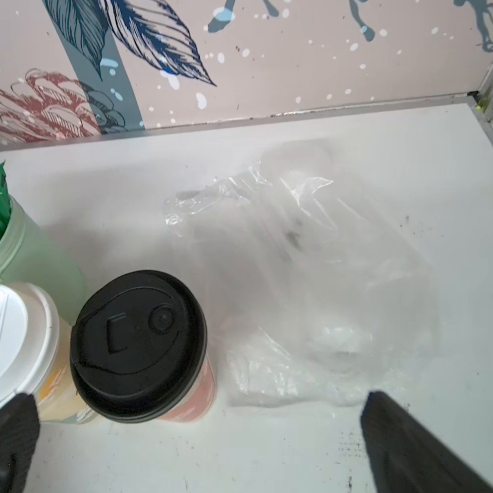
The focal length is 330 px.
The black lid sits 0.113 meters from the gripper's fingertips.
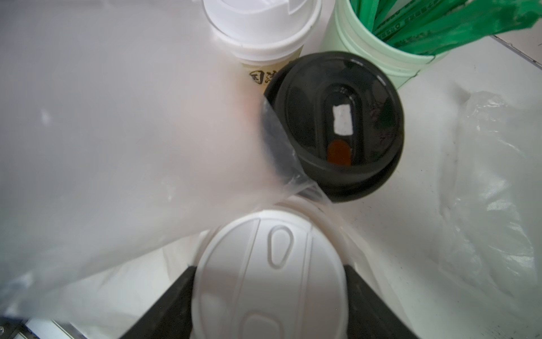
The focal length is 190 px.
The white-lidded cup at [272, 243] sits 0.022 meters from the gripper's fingertips.
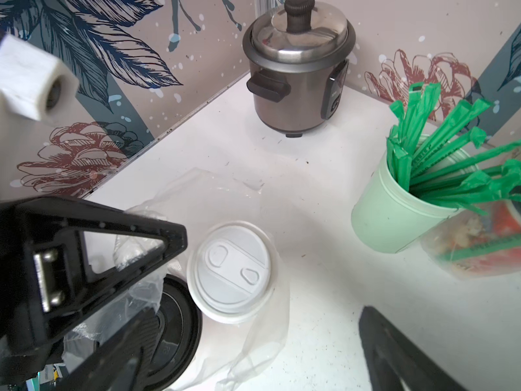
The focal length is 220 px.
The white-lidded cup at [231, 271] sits 0.113 meters from the gripper's fingertips.
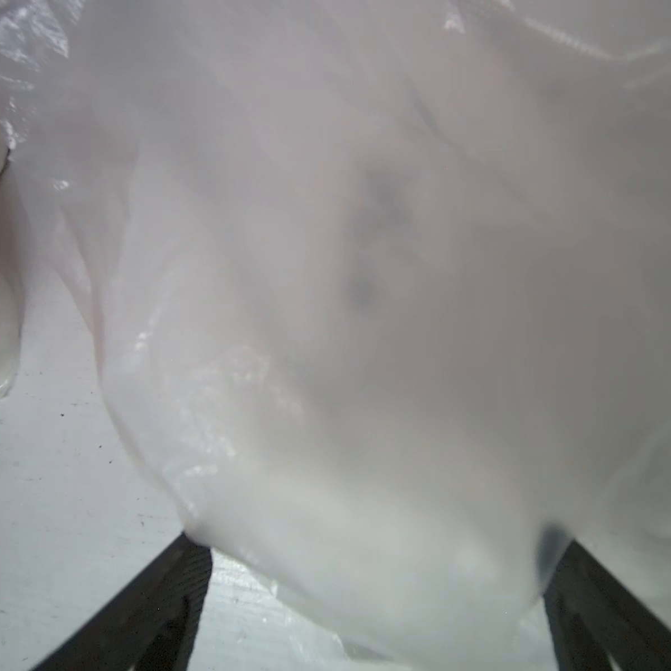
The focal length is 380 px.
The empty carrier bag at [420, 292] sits 0.071 meters from the gripper's fingertips.
